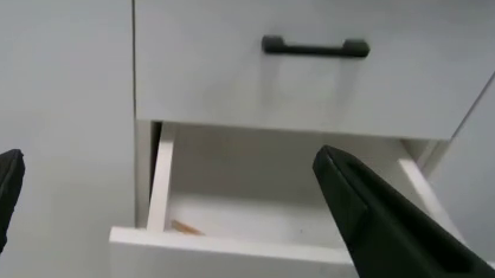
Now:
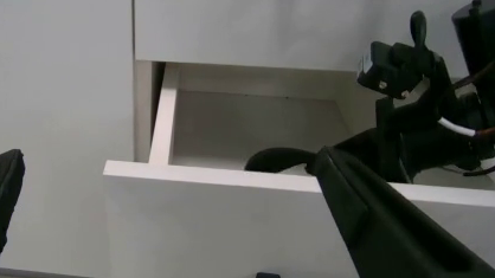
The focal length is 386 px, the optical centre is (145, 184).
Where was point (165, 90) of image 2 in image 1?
[162, 143]
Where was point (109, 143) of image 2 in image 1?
[111, 185]
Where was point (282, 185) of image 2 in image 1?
[261, 252]
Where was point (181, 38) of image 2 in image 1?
[178, 104]
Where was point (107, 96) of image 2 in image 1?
[111, 149]
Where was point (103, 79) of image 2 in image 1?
[108, 135]
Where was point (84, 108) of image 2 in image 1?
[90, 158]
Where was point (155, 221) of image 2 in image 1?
[154, 277]
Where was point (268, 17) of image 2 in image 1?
[254, 89]
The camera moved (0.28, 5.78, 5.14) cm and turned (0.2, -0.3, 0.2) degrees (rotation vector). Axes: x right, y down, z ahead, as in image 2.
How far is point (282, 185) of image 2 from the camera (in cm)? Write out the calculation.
In image 1: (261, 252)
Lens distortion: small
With the camera's turn undone = (261, 252) rotated by (-0.2, 0.3, -0.2) degrees = (264, 253)
Parallax in y = 253 - 185 = 68 px
Pixels from centre = 253 - 184 = 69 px
Depth = (focal length × move down - pixels from centre × move ahead) / parallax = (386 × 5.78 - 69 × 5.14) / 68 = (2231.08 - 354.66) / 68 = 1876.42 / 68 = 27.6 cm
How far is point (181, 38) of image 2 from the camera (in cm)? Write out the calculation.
In image 1: (178, 104)
Lens distortion: small
With the camera's turn undone = (178, 104) rotated by (-0.2, 0.3, -0.2) degrees = (180, 105)
Parallax in y = 105 - 38 = 67 px
Pixels from centre = 105 - 184 = -79 px
Depth = (focal length × move down - pixels from centre × move ahead) / parallax = (386 × 5.78 - (-79) × 5.14) / 67 = (2231.08 - (-406.06)) / 67 = 2637.14 / 67 = 39.4 cm
